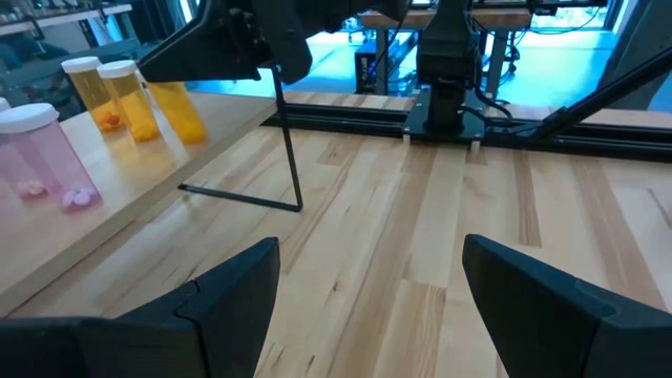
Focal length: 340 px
Move the end effector until it points at the white cap located at <28, 117> — how far in each direction, sideways and vertical, in inches? A rough figure will do. left: 7, up: 1
distance from camera to the white cap located at <28, 117>, in inches? A rough figure will do. Digits only. 7
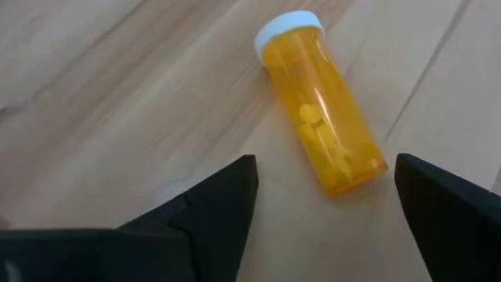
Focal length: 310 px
Move the end effector until it points at the white cap — how far in each direction, sideways and vertical, in inches? A rough figure will do. left: 0, up: 2
distance from camera to the bottle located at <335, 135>, in inches? A rough figure will do. Digits only. 4
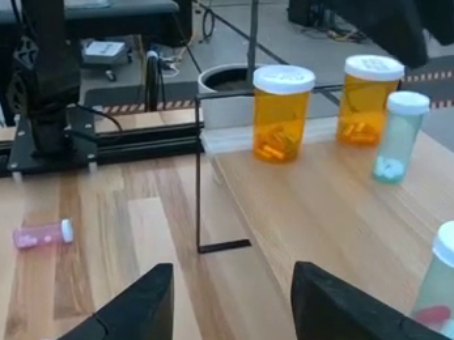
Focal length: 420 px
Move the end effector until it points at the small teal bottle — how far in each direction, sideways and vertical, in inches? A rough figure will do. right: 5, up: 1
distance from camera to the small teal bottle, in inches? A rough figure will do. Digits only. 11
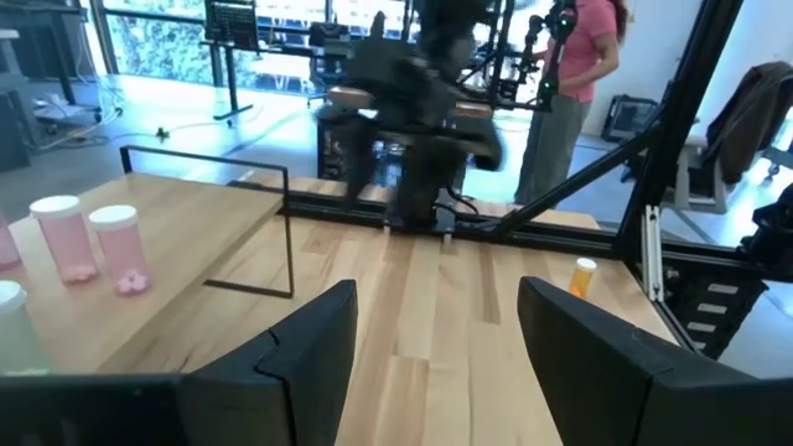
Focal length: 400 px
distance from camera to the pink medicine bottle located at <114, 218>, in inches? A rough figure will do. Digits only. 10
